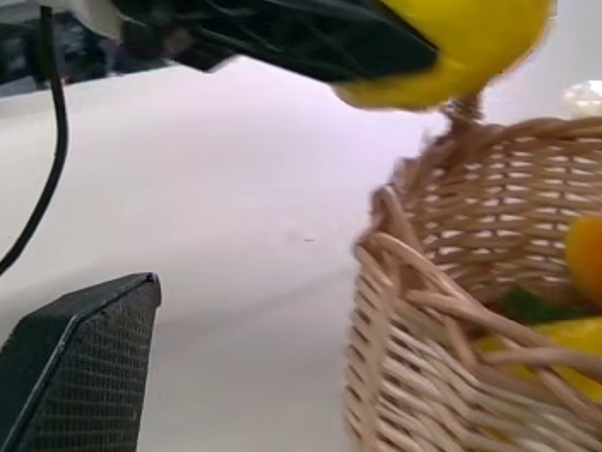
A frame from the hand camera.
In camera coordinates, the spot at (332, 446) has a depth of 26.7 cm.
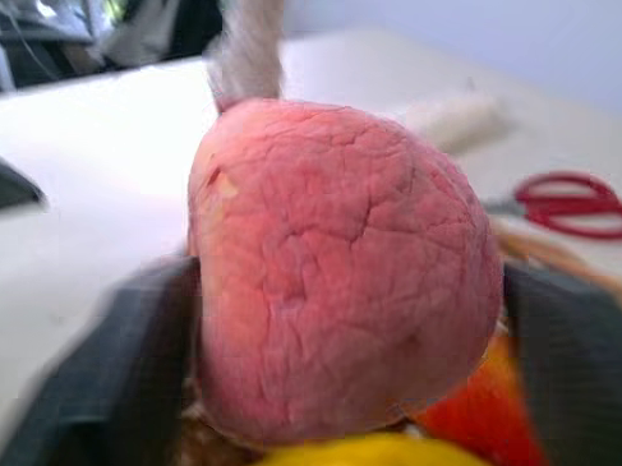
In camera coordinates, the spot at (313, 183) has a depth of 8.2 cm.
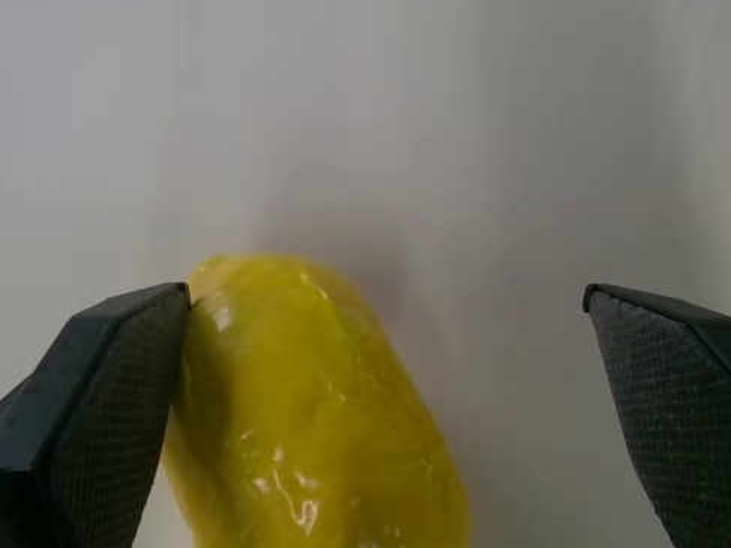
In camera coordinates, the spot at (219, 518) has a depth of 8.3 cm.
